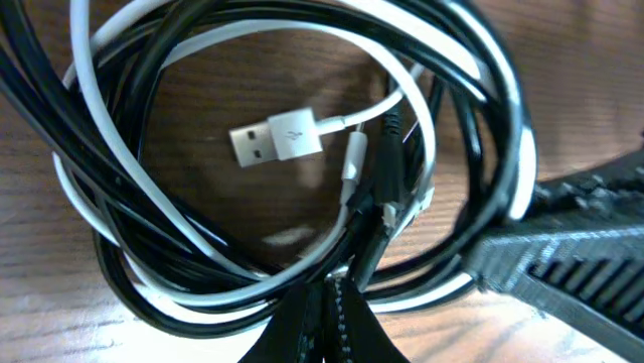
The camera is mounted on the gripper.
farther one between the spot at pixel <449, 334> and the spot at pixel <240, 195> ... The spot at pixel <449, 334>
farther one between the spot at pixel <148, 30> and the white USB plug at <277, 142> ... The white USB plug at <277, 142>
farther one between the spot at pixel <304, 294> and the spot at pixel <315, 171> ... The spot at pixel <315, 171>
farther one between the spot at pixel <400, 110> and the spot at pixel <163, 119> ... The spot at pixel <400, 110>
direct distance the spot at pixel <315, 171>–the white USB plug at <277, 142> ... 1.9 cm
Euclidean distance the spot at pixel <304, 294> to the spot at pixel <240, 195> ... 4.2 cm
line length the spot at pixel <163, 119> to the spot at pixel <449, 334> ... 16.7 cm
